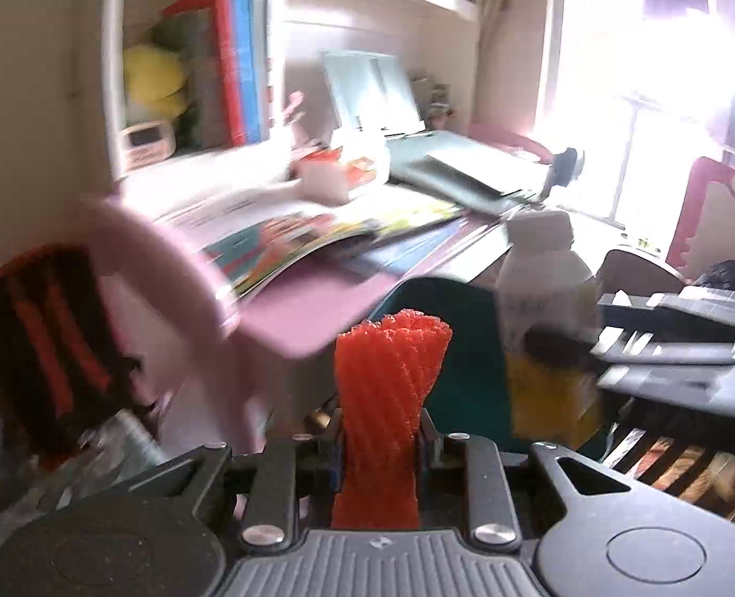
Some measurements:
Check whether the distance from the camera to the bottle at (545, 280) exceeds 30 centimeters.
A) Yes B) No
B
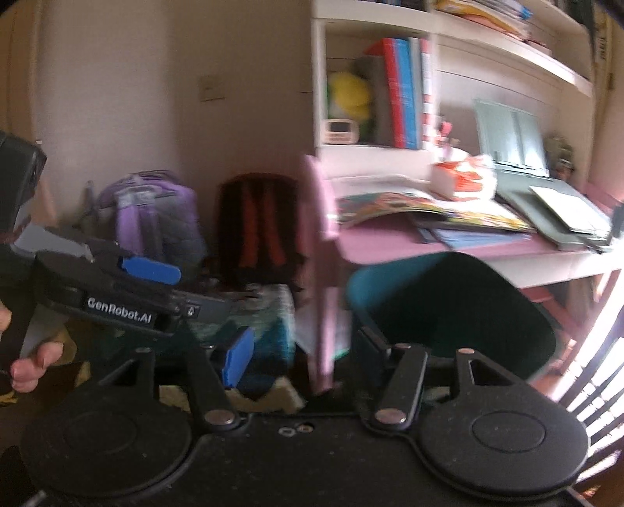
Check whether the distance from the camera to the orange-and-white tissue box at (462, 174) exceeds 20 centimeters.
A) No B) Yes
B
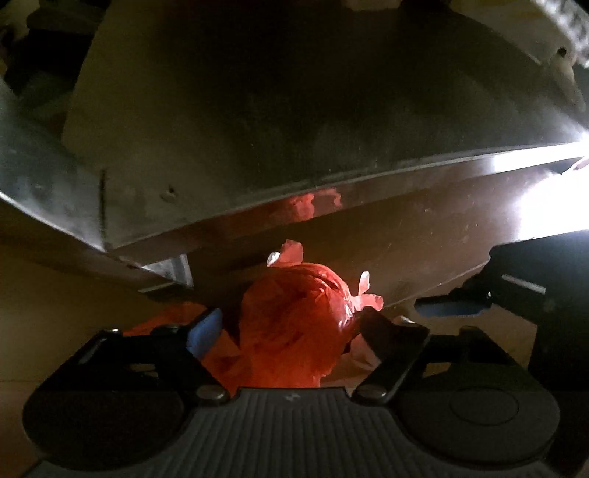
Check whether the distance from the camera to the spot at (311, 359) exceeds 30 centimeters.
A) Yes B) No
B
